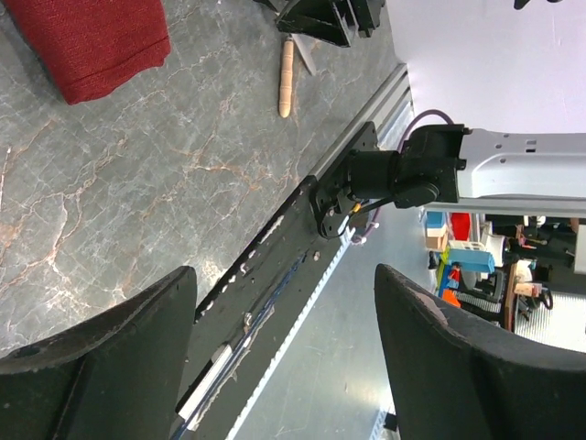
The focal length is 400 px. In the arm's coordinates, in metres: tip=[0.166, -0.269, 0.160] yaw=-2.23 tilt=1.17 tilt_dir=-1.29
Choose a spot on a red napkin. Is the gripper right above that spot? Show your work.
Red napkin: at (97, 38)
Spot straight below the gripper: (77, 247)
Gap right in the image ≈ -0.002 m
Gap up in the image ≈ 0.116 m
Image right, in the arm's axes = (cos(yaw), sin(yaw)) = (cos(-2.23), sin(-2.23)) = (-0.612, -0.790)
Image up, in the arm's axes = (-sin(yaw), cos(yaw)) = (0.790, -0.612)
Move = gap right * image right + gap up * image up = -0.002 * (-0.612, -0.790) + 0.116 * (0.790, -0.612) = (0.093, -0.069) m
Target = tip + move = (0.166, -0.269) + (0.093, -0.069) = (0.259, -0.338) m
Distance to move = sqrt(0.093^2 + (-0.069)^2) = 0.116 m
Lined up (within 0.02 m)? 0.116 >= 0.02, so no
